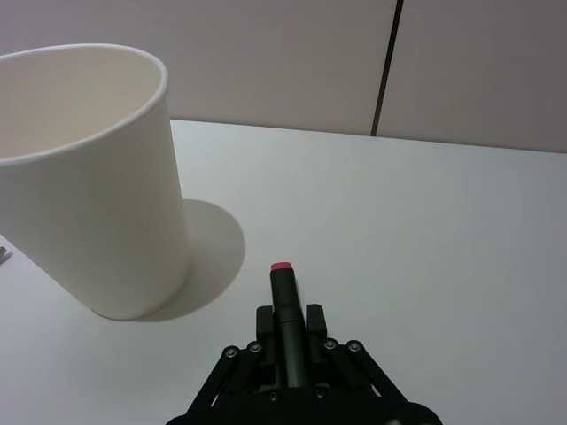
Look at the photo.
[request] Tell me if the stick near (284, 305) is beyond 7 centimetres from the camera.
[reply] yes
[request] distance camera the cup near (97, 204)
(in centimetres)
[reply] I'd say 13.6 centimetres.
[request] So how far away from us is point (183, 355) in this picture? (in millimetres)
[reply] Roughly 185 millimetres.
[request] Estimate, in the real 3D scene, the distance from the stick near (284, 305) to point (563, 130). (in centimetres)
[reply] Roughly 29.2 centimetres.
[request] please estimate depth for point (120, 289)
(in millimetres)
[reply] Maybe 177 millimetres.
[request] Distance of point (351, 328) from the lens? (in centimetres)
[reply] Roughly 19.1 centimetres.
